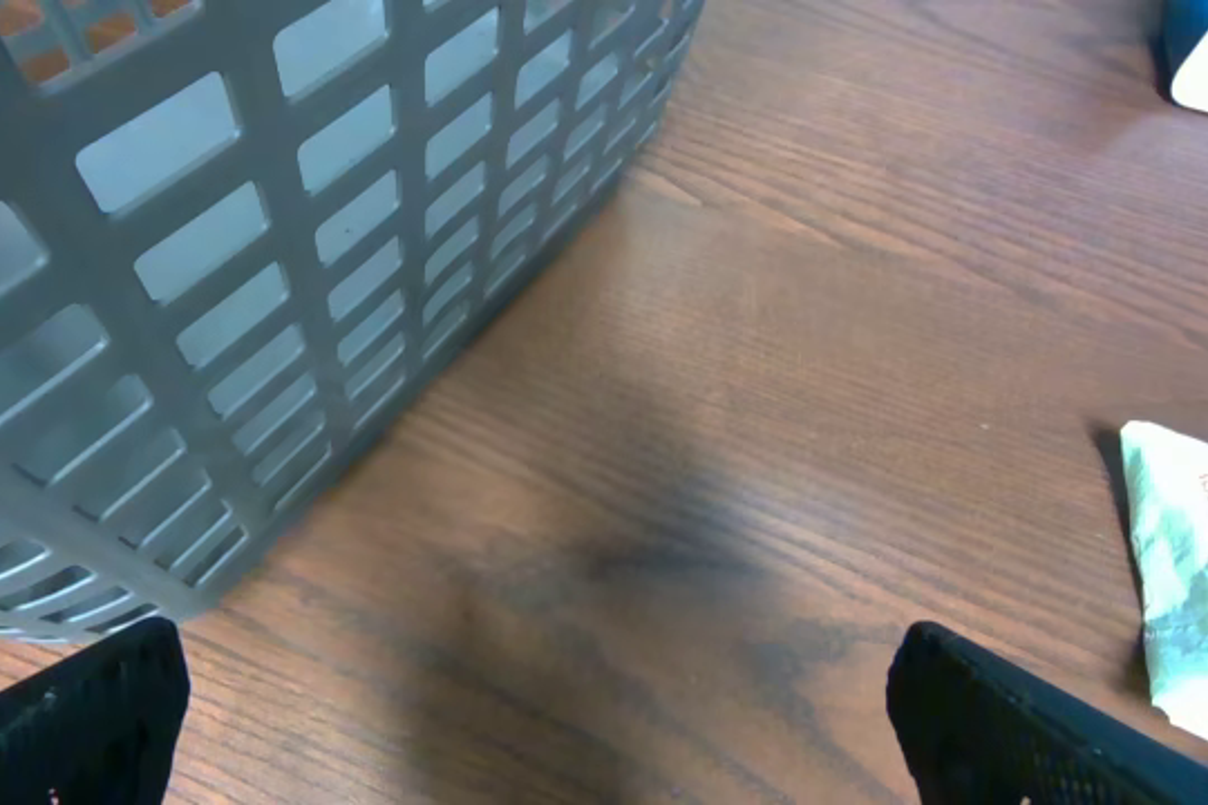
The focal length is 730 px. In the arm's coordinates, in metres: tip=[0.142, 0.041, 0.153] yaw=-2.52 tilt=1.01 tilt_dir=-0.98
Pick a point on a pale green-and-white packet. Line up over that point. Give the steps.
Pale green-and-white packet: at (1182, 472)
Going straight down, the gripper lands at: (497, 771)
Offset right in the image ≈ 0.263 m
Offset up in the image ≈ 0.106 m
Image right, in the arm's axes = (cos(yaw), sin(yaw)) = (cos(-2.52), sin(-2.52)) = (-0.813, -0.582)
Image up, in the arm's axes = (-sin(yaw), cos(yaw)) = (0.582, -0.813)
Move = offset right × image right + offset up × image up = 0.263 × (-0.813, -0.582) + 0.106 × (0.582, -0.813) = (-0.152, -0.239) m
Target = tip + move = (0.142, 0.041) + (-0.152, -0.239) = (-0.010, -0.198) m
Distance to move = √((-0.152)² + (-0.239)²) = 0.283 m
Already lined up (within 0.02 m)? 0.283 ≥ 0.02, so no
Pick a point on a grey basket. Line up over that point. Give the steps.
Grey basket: at (186, 213)
Going straight down, the gripper lands at: (497, 771)
Offset right in the image ≈ -0.060 m
Offset up in the image ≈ 0.070 m
Image right, in the arm's axes = (cos(yaw), sin(yaw)) = (cos(-2.52), sin(-2.52)) = (-0.813, -0.582)
Image up, in the arm's axes = (-sin(yaw), cos(yaw)) = (0.582, -0.813)
Move = offset right × image right + offset up × image up = -0.060 × (-0.813, -0.582) + 0.070 × (0.582, -0.813) = (0.090, -0.022) m
Target = tip + move = (0.142, 0.041) + (0.090, -0.022) = (0.232, 0.019) m
Distance to move = √(0.090² + (-0.022)²) = 0.093 m
Already lined up (within 0.02 m)? 0.093 ≥ 0.02, so no
